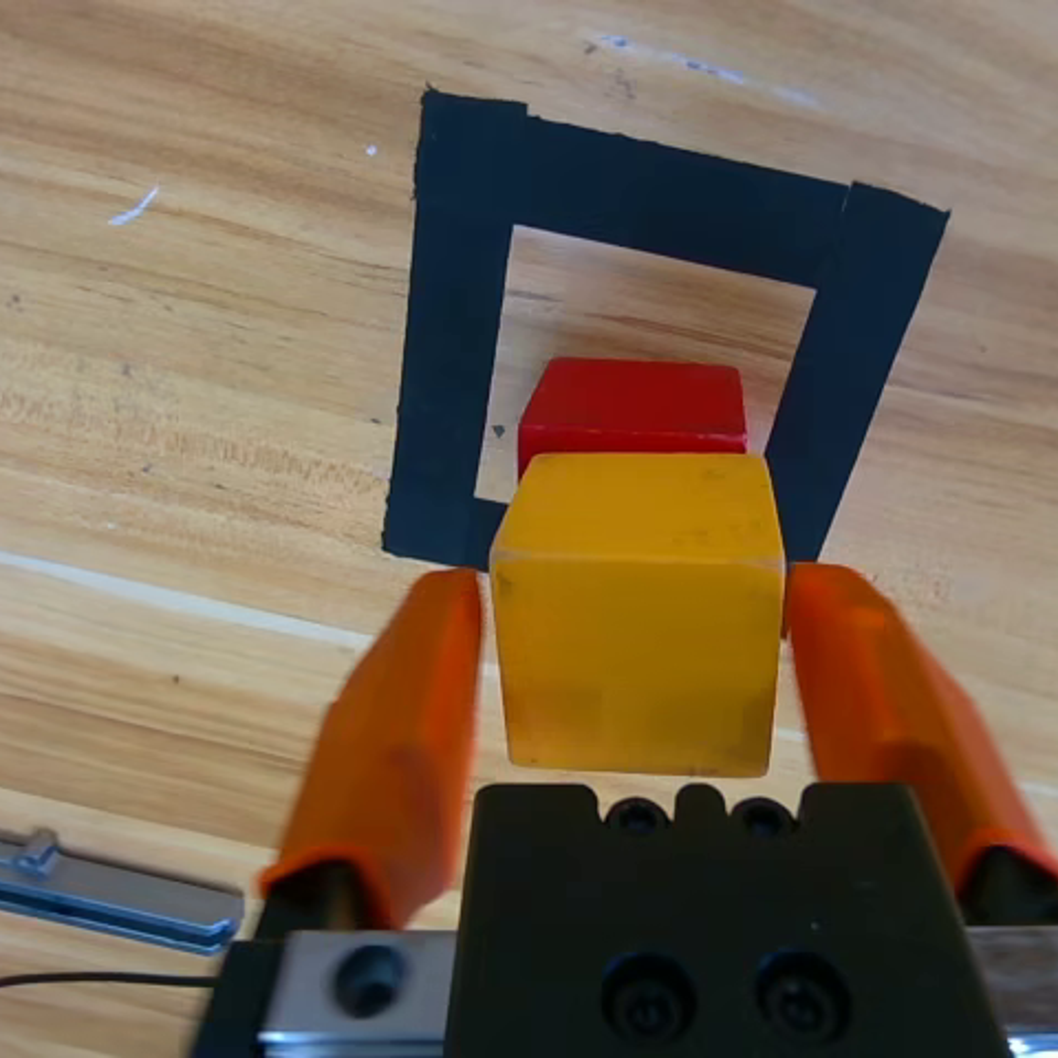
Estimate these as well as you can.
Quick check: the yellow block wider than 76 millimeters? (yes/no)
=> no
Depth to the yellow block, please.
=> 118 millimeters
